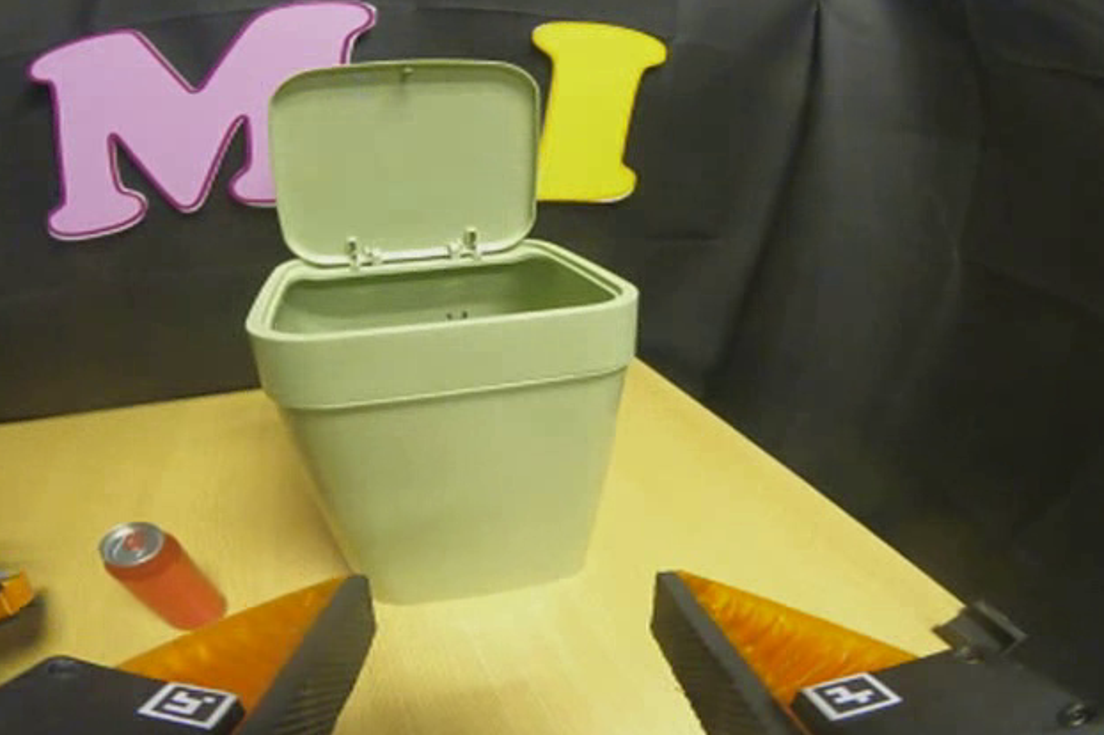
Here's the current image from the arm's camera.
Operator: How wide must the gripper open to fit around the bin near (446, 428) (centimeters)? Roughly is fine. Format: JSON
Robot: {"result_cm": 21}
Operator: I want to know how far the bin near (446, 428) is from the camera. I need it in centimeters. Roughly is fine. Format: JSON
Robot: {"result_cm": 30}
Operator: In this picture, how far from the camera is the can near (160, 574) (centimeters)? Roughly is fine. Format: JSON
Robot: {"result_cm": 32}
